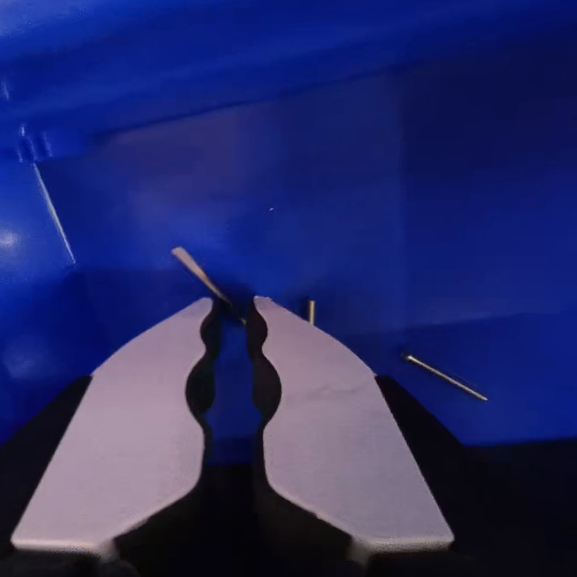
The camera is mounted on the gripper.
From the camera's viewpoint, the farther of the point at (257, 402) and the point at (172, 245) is the point at (172, 245).
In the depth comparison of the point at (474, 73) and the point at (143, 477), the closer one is the point at (143, 477).
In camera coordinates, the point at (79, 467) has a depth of 2.6 inches.
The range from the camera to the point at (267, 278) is 5.5 inches.
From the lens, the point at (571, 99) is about 4.8 inches away.
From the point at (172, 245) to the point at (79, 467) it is 3.1 inches.
